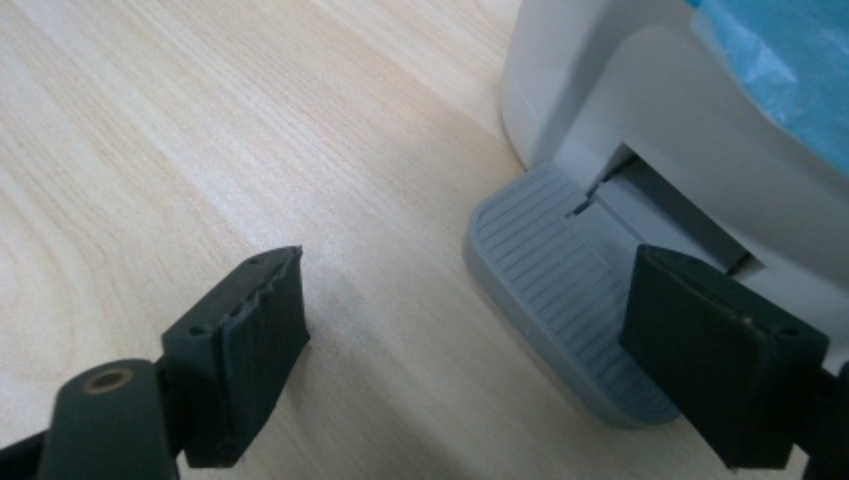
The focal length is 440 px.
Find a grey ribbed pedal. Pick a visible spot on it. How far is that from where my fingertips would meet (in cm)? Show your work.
Where the fingertips would meet: at (458, 265), depth ~ 11.2 cm
Grey ribbed pedal: at (555, 285), depth ~ 11.0 cm
Forward = object depth - fingertip depth = 11.0 - 11.2 = -0.2 cm
Right of the fingertips ~ 2.4 cm
Down from the fingertips ~ 0.5 cm
Total distance = sqrt(forward**2 + right**2 + down**2) = sqrt((-0.2)**2 + 2.4**2 + 0.5**2) = 2.5 cm
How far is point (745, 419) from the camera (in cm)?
6.3
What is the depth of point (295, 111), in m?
0.140
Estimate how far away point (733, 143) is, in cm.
8.3
